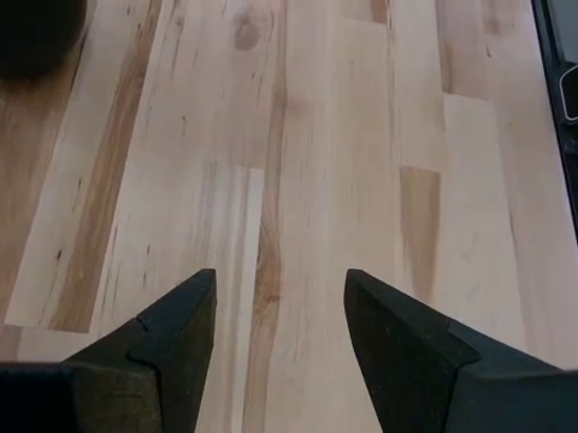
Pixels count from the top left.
In the camera picture, the jaws need to travel toward the dark mug by going up.
The dark mug is positioned to the gripper's left.
